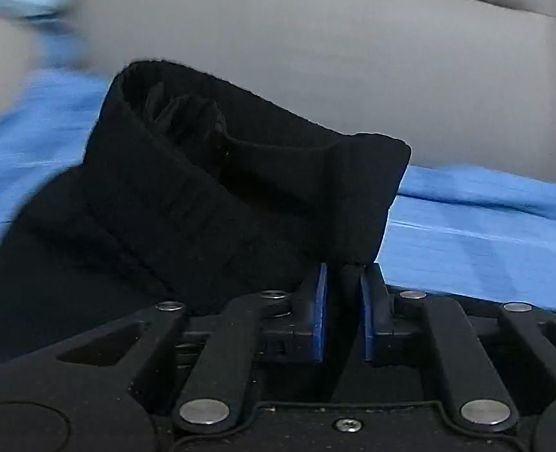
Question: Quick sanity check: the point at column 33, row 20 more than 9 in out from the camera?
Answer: yep

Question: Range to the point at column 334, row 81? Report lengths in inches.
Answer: 21.0 in

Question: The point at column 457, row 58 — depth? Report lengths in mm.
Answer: 523 mm

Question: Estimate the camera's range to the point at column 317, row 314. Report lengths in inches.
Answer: 4.3 in

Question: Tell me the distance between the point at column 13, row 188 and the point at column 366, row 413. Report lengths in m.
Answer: 0.408 m

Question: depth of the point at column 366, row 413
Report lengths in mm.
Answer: 65 mm

